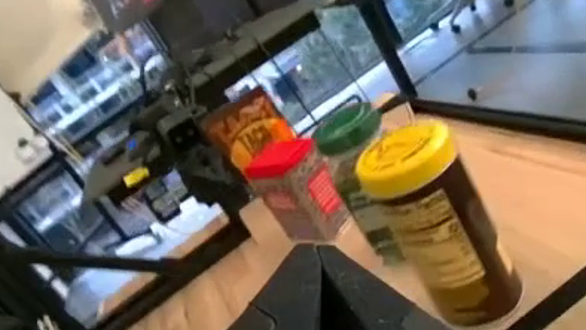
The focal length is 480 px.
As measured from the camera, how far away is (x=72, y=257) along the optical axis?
0.76 metres

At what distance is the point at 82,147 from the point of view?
11.596 feet

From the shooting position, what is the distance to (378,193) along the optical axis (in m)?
0.23

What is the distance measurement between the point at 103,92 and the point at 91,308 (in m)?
2.94

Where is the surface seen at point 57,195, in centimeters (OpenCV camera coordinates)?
(-170.9, 22.1, 339.1)

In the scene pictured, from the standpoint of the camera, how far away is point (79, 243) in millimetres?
3530

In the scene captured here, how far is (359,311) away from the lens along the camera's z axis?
72 millimetres

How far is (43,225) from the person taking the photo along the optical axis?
3.32 meters

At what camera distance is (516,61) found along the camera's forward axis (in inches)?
113.15

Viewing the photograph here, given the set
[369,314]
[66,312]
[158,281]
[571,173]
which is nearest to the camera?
[369,314]

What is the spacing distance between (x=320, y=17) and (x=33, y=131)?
276.4 cm

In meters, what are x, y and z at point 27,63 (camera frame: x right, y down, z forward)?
(-1.894, -0.726, 3.353)

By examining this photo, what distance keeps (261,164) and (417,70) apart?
345.4 centimetres

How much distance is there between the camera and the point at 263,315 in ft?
0.23

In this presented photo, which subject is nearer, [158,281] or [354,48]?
[158,281]

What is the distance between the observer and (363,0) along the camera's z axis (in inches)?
101.19

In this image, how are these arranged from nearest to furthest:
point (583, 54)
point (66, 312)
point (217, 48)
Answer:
point (66, 312)
point (217, 48)
point (583, 54)

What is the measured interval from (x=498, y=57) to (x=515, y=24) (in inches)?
19.04

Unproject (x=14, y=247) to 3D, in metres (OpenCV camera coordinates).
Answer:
(-0.449, 0.133, 0.745)

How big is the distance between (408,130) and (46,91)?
3.67m

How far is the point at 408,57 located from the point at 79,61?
2566mm

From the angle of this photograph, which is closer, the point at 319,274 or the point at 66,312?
the point at 319,274

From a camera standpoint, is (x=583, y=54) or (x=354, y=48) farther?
(x=354, y=48)
